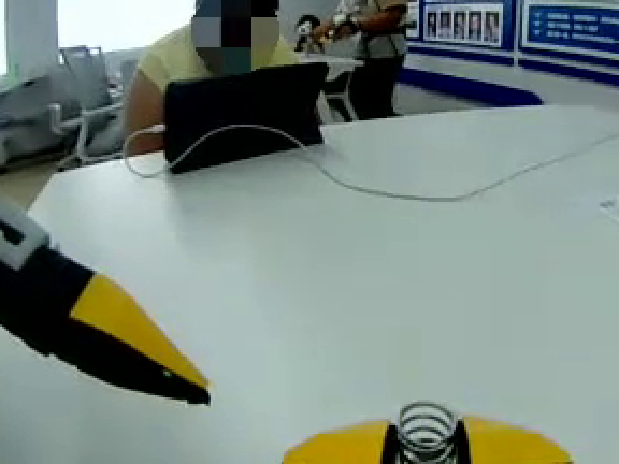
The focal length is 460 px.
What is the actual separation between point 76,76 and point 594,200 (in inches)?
88.65

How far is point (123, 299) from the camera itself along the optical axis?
130 millimetres

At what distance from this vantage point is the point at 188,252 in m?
0.37

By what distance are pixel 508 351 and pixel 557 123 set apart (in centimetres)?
69.1

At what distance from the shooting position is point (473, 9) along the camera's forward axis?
9.295ft

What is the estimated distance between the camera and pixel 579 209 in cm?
38.8

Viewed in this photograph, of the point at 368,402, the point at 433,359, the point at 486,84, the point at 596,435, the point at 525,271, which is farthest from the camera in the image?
the point at 486,84

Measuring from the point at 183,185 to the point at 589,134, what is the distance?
65.9 cm

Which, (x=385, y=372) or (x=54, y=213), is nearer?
(x=385, y=372)

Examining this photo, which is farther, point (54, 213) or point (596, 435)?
point (54, 213)

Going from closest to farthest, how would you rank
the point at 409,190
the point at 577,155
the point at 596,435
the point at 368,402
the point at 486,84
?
the point at 596,435 → the point at 368,402 → the point at 409,190 → the point at 577,155 → the point at 486,84

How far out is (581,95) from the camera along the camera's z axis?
7.070ft

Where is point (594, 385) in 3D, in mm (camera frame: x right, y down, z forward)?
(142, 83, 190)

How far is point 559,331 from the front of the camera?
0.23 m

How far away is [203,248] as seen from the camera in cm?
37.9

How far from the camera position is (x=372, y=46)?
2306 mm

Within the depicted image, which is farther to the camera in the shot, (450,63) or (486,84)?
(450,63)

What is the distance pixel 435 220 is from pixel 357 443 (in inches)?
12.87

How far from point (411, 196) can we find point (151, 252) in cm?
25.8

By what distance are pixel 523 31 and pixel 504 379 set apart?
9.503ft

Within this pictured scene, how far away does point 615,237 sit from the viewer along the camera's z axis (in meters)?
0.33

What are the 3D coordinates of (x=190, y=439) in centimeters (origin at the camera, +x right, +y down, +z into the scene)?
(-6.2, 9.7, 19.6)

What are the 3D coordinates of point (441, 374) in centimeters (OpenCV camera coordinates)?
(6.6, 7.6, 22.1)
